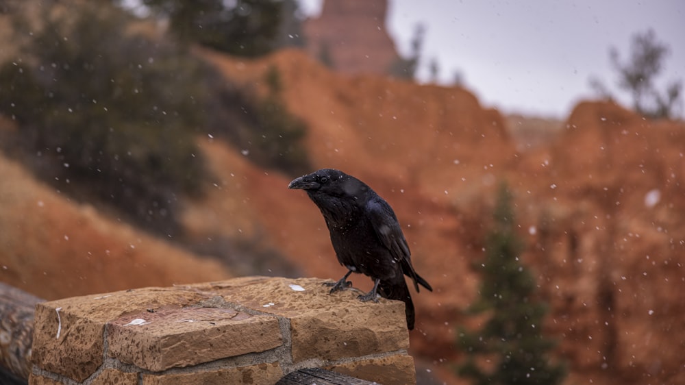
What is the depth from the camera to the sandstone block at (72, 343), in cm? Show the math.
Opposite edges: (81, 296), (81, 381)
Physical size parallel to the image plane ~ 30.1 cm
Size in the image = 381 - 296 = 85 px
Focal length ~ 730 px
Distance = focal length * physical size / size in the image = 730 * 30.1 / 85 = 258.5 cm
